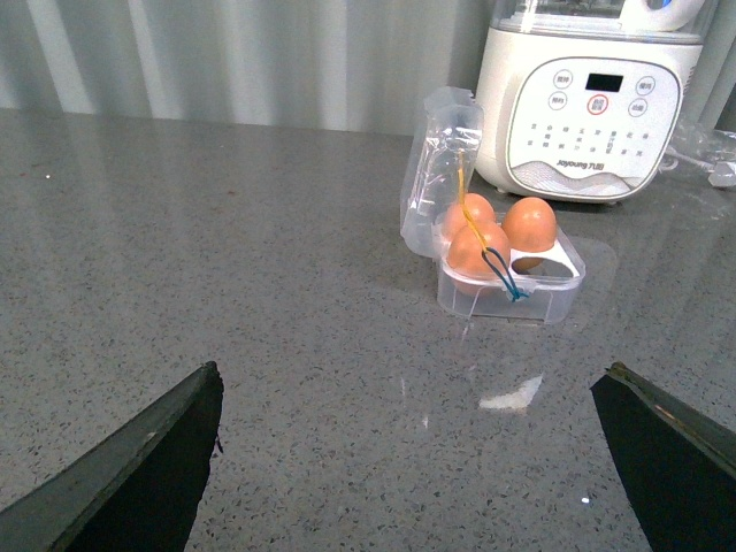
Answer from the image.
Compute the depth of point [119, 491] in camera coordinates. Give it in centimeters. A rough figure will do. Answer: 6
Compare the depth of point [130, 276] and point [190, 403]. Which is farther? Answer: point [130, 276]
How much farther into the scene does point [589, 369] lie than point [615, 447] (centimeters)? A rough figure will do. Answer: 19
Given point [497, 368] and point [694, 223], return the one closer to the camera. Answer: point [497, 368]
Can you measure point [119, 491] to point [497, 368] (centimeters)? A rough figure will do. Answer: 25
